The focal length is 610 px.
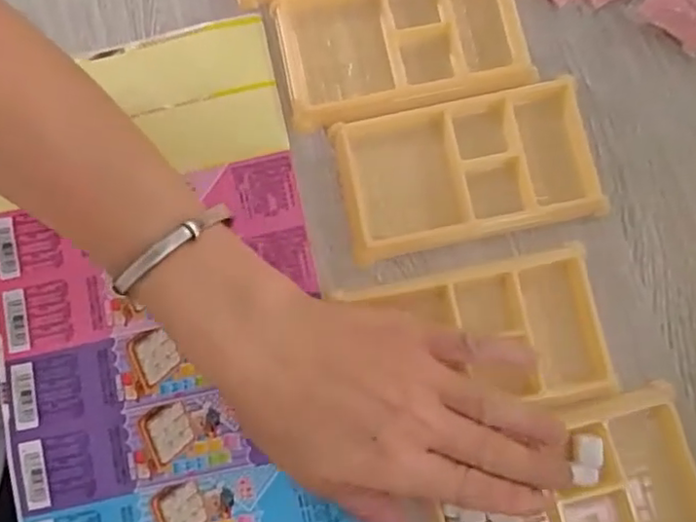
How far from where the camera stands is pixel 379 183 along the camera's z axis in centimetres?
33.2

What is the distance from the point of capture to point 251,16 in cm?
34.9

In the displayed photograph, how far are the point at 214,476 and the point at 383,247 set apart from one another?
0.145m

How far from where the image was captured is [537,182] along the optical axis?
346mm

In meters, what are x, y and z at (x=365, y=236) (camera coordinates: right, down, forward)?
(0.009, -0.013, 0.318)

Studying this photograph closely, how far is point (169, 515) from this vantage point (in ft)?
1.012

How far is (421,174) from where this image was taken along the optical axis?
33.1cm

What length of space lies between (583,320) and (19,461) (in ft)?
0.979

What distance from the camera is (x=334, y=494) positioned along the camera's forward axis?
0.269 meters

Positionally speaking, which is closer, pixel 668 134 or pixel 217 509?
pixel 217 509

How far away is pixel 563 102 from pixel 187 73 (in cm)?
21.1

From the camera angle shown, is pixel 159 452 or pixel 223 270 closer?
pixel 223 270

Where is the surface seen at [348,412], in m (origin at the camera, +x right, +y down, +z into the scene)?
(0.000, 0.062, 0.252)

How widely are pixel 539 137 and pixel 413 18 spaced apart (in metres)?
0.100

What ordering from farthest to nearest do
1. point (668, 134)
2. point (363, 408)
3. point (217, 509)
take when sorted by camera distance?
point (668, 134)
point (217, 509)
point (363, 408)

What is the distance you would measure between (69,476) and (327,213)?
19.0 centimetres

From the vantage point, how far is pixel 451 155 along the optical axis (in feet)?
1.085

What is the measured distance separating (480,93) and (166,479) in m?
0.264

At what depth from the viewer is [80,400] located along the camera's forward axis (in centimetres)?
31.8

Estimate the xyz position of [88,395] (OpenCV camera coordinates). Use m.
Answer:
(-0.136, 0.070, 0.319)

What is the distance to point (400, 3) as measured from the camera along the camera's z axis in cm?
35.1

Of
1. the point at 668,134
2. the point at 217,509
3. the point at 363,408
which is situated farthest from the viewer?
the point at 668,134

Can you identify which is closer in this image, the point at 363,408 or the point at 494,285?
the point at 363,408
